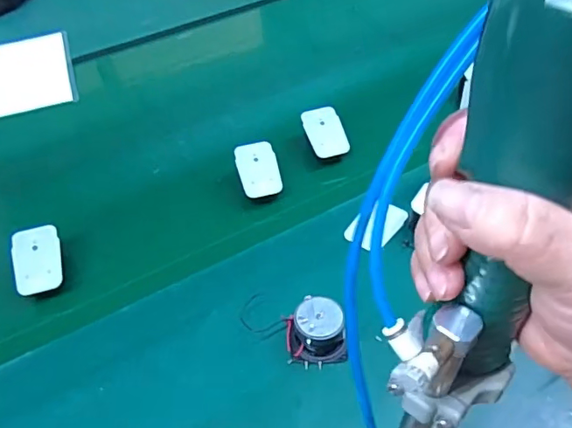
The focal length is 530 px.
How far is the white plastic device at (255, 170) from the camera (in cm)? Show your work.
Endpoints: (252, 143), (265, 197)
Real span ≈ 6.5 cm
Span in the image = √((265 - 252)² + (197 - 143)²) = 56 px
Distance from the camera = focal length · real span / span in the image = 530 · 6.5 / 56 = 61.5 cm
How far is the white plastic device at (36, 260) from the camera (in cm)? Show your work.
Endpoints: (36, 227), (36, 294)
Real span ≈ 6.8 cm
Span in the image = 294 - 227 = 67 px
Distance from the camera = focal length · real span / span in the image = 530 · 6.8 / 67 = 53.8 cm
